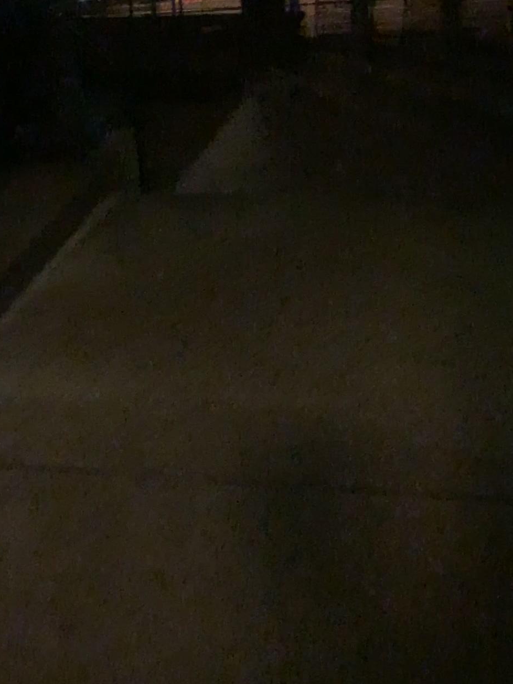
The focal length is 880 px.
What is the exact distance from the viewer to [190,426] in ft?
8.68

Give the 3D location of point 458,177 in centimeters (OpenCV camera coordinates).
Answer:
(107, -87, 470)

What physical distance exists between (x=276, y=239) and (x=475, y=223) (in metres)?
0.91

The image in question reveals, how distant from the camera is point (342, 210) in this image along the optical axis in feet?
14.1

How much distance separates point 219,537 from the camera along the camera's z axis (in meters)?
2.20

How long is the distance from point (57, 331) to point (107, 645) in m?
1.54

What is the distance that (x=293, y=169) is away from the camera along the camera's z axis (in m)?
4.96

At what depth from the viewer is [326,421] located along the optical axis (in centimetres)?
265

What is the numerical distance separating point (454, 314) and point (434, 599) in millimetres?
1452

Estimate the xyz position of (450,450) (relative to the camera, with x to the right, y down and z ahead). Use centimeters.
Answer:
(54, 30, 249)

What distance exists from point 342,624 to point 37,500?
0.90m

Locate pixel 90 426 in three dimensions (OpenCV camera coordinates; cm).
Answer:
(-50, 26, 266)

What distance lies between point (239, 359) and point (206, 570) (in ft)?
3.35

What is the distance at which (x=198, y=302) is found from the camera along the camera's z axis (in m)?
3.40

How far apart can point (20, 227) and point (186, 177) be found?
1298 mm

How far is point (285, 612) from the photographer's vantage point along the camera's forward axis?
6.46 feet

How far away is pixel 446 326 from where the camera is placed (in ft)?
10.3

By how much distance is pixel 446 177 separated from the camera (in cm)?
471
